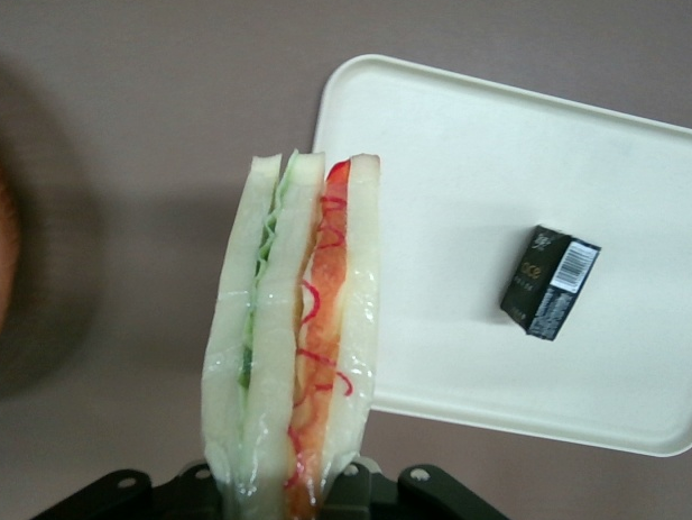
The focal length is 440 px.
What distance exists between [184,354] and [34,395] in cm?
13.1

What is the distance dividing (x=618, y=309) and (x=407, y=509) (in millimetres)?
335

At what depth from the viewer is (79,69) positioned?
307 mm

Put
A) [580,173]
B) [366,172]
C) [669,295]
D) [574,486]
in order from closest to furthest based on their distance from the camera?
1. [366,172]
2. [580,173]
3. [669,295]
4. [574,486]

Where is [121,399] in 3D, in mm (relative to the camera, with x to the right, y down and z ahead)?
(-188, 117, 360)

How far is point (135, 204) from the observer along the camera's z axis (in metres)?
0.33

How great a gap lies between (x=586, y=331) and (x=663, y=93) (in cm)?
18.9

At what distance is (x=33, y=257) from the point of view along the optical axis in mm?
331

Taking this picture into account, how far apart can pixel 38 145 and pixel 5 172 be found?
0.107 ft

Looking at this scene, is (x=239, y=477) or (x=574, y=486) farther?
(x=574, y=486)

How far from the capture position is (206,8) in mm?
302

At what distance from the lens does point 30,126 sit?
31.3 centimetres

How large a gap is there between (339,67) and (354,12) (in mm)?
40

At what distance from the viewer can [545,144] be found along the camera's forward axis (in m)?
0.33

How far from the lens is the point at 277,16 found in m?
0.30

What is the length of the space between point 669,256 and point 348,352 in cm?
34.9

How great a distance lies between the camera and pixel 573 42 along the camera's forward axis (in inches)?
12.32

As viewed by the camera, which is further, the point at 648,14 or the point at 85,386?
the point at 85,386

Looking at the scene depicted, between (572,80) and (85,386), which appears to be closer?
(572,80)

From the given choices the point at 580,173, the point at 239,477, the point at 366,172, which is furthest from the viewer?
the point at 580,173

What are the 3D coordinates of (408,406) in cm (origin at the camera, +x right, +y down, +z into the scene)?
(5.3, 12.4, 36.6)

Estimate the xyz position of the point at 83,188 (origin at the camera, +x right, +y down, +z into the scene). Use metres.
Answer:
(-0.196, -0.053, 0.323)

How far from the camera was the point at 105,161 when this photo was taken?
0.32 m
